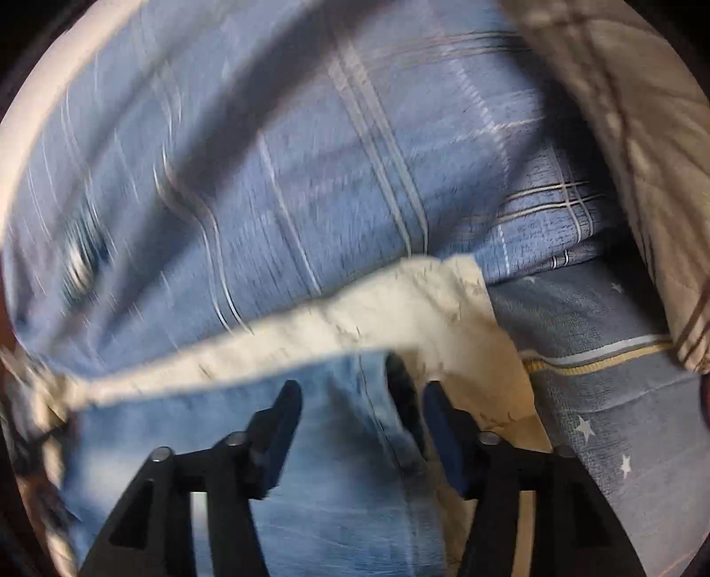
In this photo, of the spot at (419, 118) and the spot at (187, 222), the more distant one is the spot at (187, 222).
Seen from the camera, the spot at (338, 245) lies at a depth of 16.6 centimeters.
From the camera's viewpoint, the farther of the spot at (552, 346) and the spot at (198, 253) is the spot at (198, 253).
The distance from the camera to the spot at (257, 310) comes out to 18.5 centimeters.
